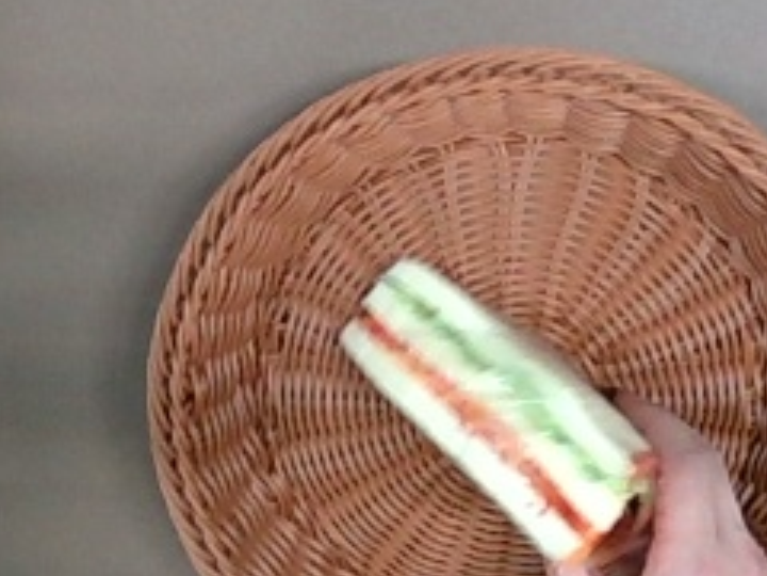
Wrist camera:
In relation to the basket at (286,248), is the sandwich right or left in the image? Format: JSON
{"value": "right"}

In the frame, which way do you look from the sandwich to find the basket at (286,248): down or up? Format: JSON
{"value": "up"}

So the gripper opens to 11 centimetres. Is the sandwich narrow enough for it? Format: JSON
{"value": true}

